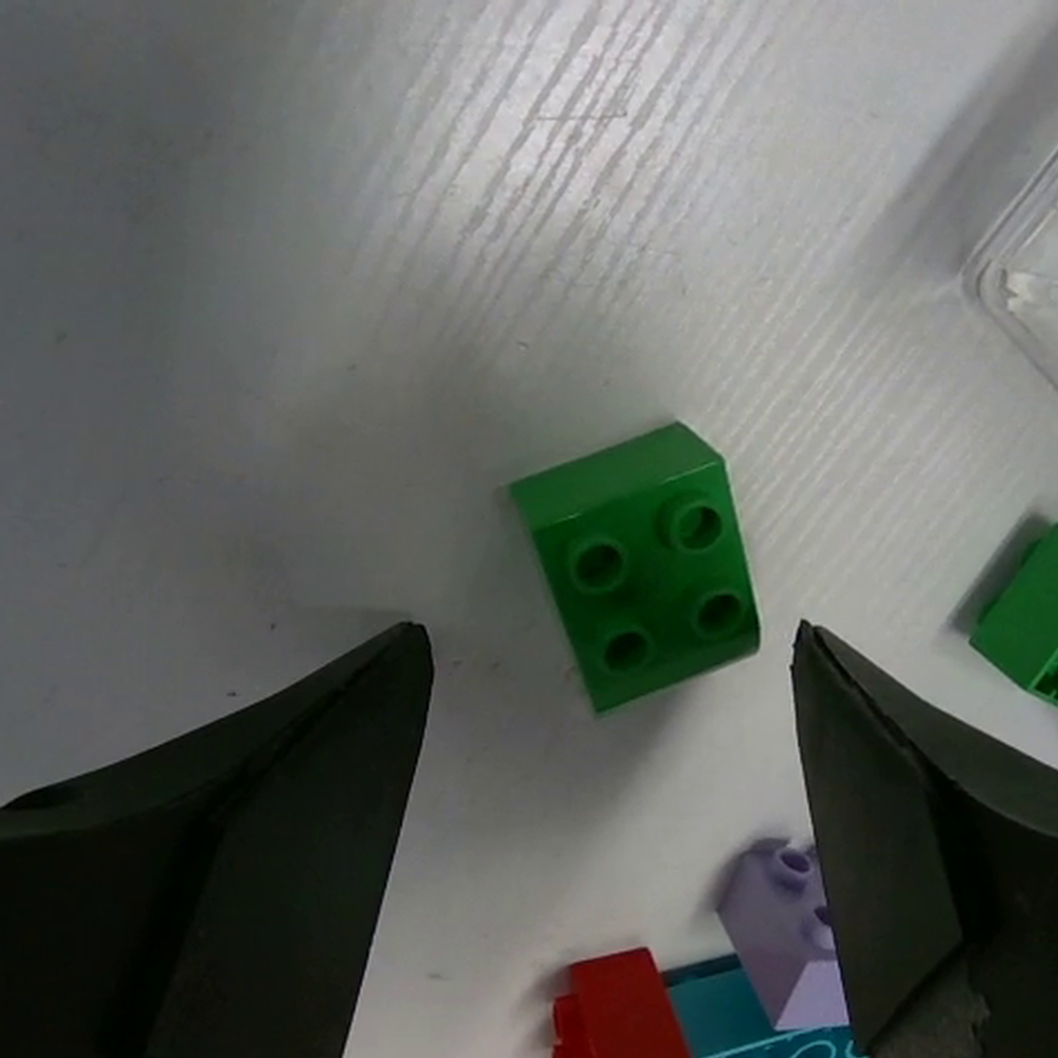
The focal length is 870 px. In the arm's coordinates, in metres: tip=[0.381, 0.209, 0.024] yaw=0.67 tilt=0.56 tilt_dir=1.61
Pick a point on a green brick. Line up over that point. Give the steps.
Green brick: pixel (632, 523)
Going straight down, the gripper lands at: (608, 643)
Offset right in the image ≈ 0.002 m
Offset up in the image ≈ 0.025 m
Image right, in the arm's axes = (cos(yaw), sin(yaw)) = (cos(0.67), sin(0.67)) = (0.784, 0.621)
Image up, in the arm's axes = (-sin(yaw), cos(yaw)) = (-0.621, 0.784)
Move = offset right * image right + offset up * image up = 0.002 * (0.784, 0.621) + 0.025 * (-0.621, 0.784) = (-0.014, 0.021) m
Target = tip + move = (0.381, 0.209) + (-0.014, 0.021) = (0.367, 0.230) m
Distance to move = sqrt((-0.014)^2 + 0.021^2) = 0.025 m
Lined up before the move (within 0.02 m)? 0.025 >= 0.02, so no
